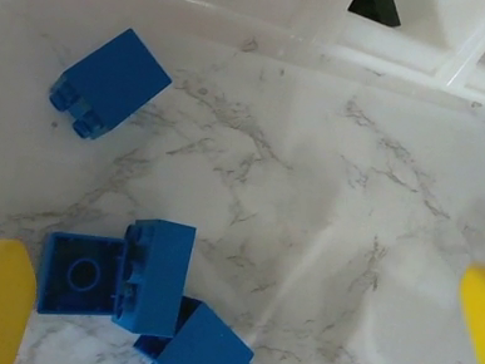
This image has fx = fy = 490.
how far to strafe and how far to raise or lower to aim at the blue brick located at column 79, row 271 Answer: 8.4 centimetres to the left; 8.4 centimetres down
Side offset from my fingertips to the blue lego located at column 120, row 77? Answer: 7.2 centimetres to the left
What's the remaining forward stroke to the blue lego located at column 120, row 77? Answer: 12.9 centimetres
I need the approach-axis distance from the fingertips to the blue brick located at column 79, row 271. Answer: 7.5 centimetres
